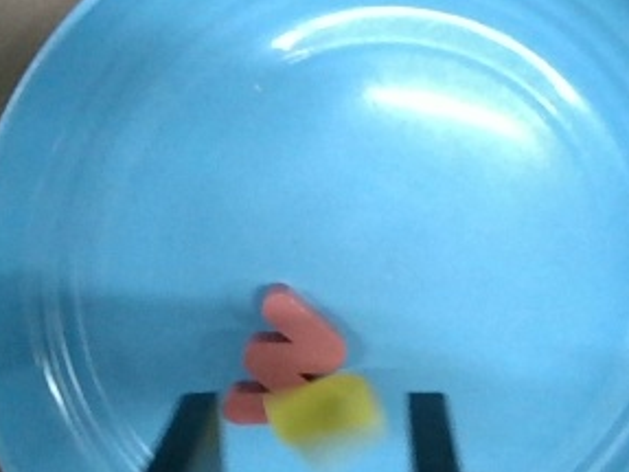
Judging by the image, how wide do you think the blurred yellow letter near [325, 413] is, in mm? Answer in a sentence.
From the image, the width of the blurred yellow letter near [325, 413] is estimated at 27 millimetres.
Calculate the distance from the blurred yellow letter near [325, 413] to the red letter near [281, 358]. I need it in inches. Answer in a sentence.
The red letter near [281, 358] lies at a distance from the blurred yellow letter near [325, 413] of about 0.7 inches.
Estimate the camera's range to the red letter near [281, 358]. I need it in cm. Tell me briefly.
The red letter near [281, 358] sits 20.9 centimetres from the camera.
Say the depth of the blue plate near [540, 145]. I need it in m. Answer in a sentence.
From the lens, the blue plate near [540, 145] is about 0.217 metres away.
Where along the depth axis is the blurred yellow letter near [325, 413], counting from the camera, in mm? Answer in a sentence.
The blurred yellow letter near [325, 413] is at a depth of 211 millimetres.
